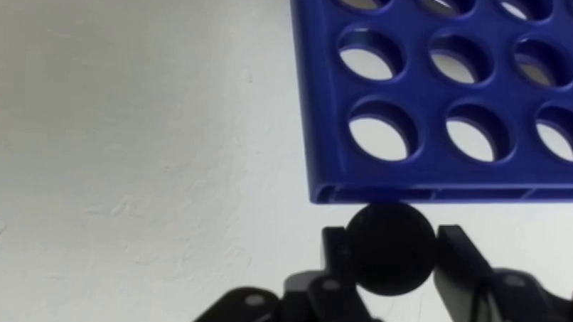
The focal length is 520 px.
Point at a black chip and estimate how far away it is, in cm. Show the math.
Location: (390, 262)
Edges: (387, 203), (395, 295)
Size in pixels = sqrt((395 - 387)**2 + (295 - 203)**2) = 92 px
Real size ~ 2.9 cm
Depth = focal length * real size / size in pixels = 520 * 2.9 / 92 = 16.4 cm
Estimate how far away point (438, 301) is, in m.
0.388
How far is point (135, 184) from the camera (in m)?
0.280
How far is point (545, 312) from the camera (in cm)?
10.9
